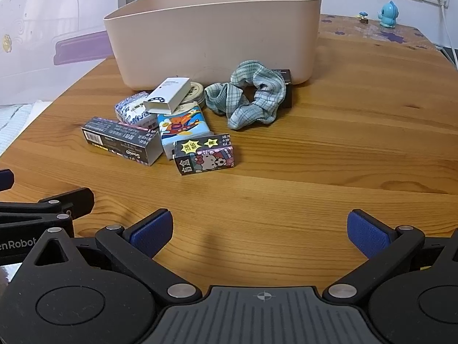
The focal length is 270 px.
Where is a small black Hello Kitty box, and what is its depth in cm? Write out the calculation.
Location: (204, 155)
Edges: (174, 159), (233, 149)
Span in the image = √((233 - 174)² + (159 - 149)²) = 60 px
Real span ≈ 5.2 cm
Depth = focal length × real span / span in the image = 270 × 5.2 / 60 = 23.4 cm
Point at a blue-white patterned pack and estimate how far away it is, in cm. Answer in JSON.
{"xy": [132, 107], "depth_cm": 29.0}
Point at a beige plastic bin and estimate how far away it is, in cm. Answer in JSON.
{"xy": [214, 34], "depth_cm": 28.9}
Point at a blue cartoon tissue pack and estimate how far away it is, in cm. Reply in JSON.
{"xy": [181, 125], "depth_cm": 25.9}
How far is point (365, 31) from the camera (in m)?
0.569
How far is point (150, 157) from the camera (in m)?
0.247
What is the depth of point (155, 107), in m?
0.270
